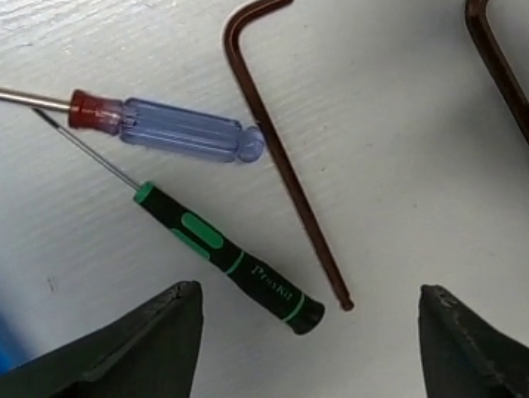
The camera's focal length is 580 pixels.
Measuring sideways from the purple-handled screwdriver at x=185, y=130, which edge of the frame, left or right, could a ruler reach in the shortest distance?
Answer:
Left
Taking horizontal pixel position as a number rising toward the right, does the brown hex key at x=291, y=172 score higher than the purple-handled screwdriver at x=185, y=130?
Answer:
Yes
